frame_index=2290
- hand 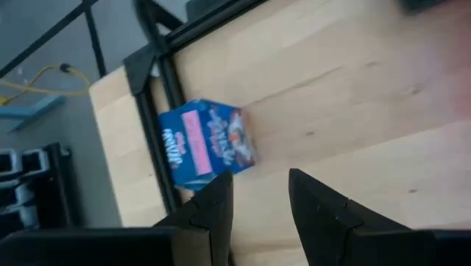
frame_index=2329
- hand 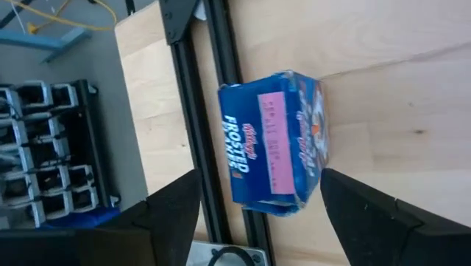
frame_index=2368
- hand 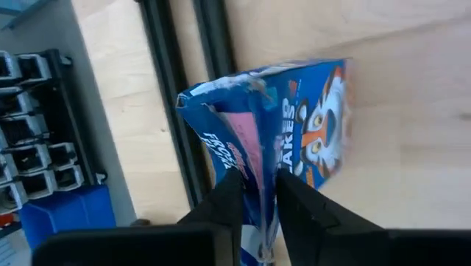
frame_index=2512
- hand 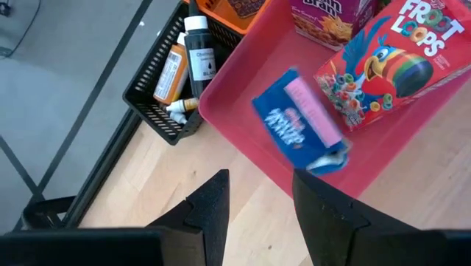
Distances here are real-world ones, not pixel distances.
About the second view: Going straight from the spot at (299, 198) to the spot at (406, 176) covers 136 mm.
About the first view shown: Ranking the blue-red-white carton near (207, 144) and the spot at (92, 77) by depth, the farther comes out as the spot at (92, 77).
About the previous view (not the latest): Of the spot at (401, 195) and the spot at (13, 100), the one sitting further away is the spot at (13, 100).
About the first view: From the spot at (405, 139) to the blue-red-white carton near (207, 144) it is 203 mm.
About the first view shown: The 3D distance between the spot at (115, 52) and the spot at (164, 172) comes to 1521 mm.
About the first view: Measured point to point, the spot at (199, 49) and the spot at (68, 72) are 1888 mm apart.
